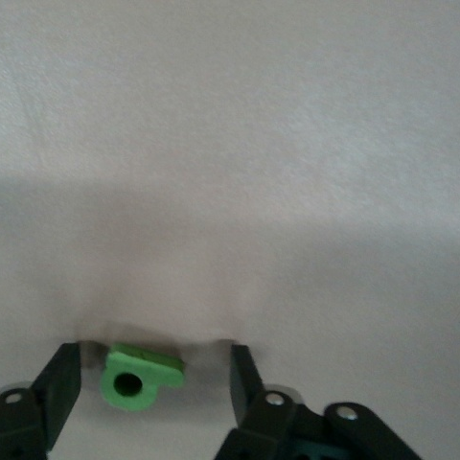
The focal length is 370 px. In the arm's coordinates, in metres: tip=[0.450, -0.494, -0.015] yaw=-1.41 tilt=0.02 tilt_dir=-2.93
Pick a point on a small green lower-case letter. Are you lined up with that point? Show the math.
Small green lower-case letter: at (140, 377)
Spot straight below the gripper: (154, 374)
Offset right in the image ≈ -0.004 m
Offset up in the image ≈ 0.007 m
Image right, in the arm's axes = (cos(yaw), sin(yaw)) = (cos(-1.41), sin(-1.41)) = (0.160, -0.987)
Image up, in the arm's axes = (-sin(yaw), cos(yaw)) = (0.987, 0.160)
Move = offset right × image right + offset up × image up = -0.004 × (0.160, -0.987) + 0.007 × (0.987, 0.160) = (0.006, 0.005) m
Goal = tip + move = (0.450, -0.494) + (0.006, 0.005) = (0.456, -0.489) m
Distance to move = √(0.006² + 0.005²) = 0.008 m
Lined up (within 0.02 m)? 0.008 < 0.02, so yes
